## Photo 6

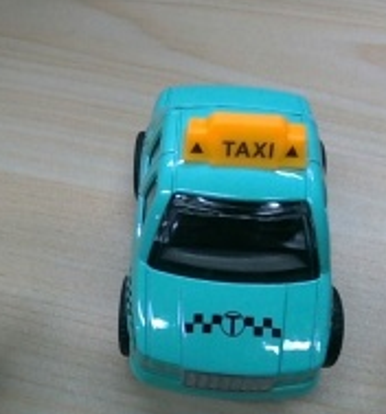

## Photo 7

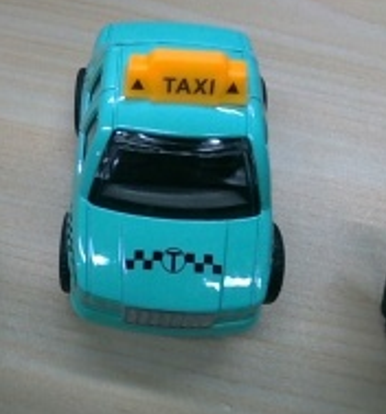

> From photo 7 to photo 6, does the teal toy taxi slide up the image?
no
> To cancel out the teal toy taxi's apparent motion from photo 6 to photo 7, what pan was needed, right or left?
left
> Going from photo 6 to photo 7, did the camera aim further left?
no
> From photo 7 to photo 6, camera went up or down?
up
